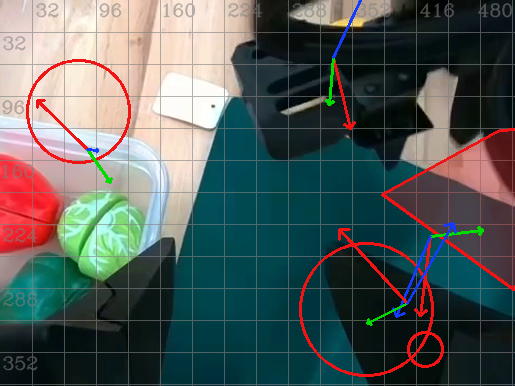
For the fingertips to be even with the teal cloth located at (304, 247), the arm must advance 10 cm.
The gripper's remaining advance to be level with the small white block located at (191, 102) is 17 cm.
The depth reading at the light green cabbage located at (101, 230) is 19 cm.
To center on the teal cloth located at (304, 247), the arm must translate right.
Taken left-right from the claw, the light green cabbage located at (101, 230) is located 7 cm to the left.
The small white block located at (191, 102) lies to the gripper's left.
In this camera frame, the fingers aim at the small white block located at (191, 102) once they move up.
